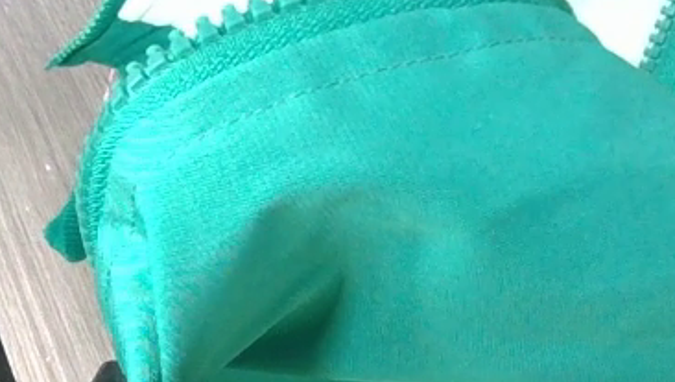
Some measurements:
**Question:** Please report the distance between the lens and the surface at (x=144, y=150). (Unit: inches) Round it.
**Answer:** 4 in.

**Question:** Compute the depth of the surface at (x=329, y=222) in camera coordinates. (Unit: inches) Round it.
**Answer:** 4 in.

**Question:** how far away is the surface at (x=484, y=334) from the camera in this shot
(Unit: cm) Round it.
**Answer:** 12 cm.

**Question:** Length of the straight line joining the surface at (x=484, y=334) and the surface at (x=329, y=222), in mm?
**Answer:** 30 mm.

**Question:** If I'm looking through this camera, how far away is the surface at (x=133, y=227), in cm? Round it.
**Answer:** 10 cm.

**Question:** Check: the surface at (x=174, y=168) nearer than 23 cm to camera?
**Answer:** Yes.

